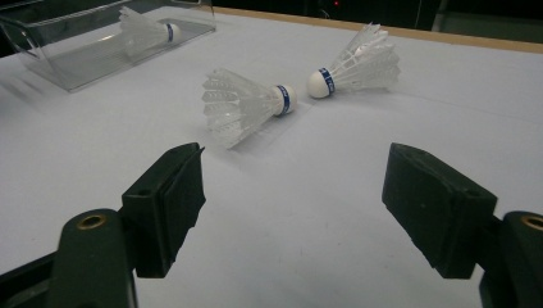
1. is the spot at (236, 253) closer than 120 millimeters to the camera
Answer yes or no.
No
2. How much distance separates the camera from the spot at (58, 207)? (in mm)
192
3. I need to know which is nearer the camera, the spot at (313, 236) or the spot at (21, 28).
spot at (313, 236)
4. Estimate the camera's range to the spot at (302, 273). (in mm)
144
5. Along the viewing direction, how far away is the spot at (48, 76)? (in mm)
338
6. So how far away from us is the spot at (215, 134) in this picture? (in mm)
225
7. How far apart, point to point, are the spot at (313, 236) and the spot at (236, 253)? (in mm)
45
